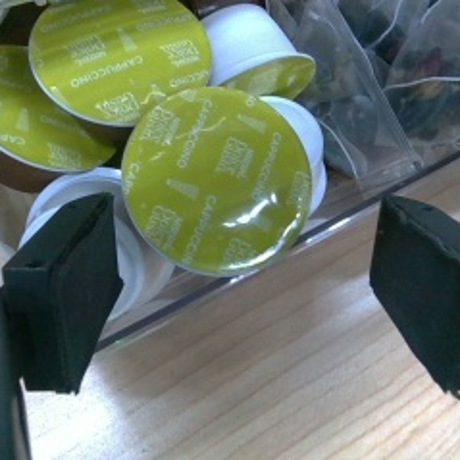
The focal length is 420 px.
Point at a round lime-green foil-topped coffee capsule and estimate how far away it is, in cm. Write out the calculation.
Pixel: (214, 166)
Opposite edges: (216, 87), (216, 274)
Size in the image = 274 − 87 = 187 px
True size ≈ 5.2 cm
Depth = focal length × true size / size in the image = 420 × 5.2 / 187 = 11.7 cm
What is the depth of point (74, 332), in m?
0.077
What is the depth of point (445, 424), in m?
0.163
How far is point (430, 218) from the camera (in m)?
0.090
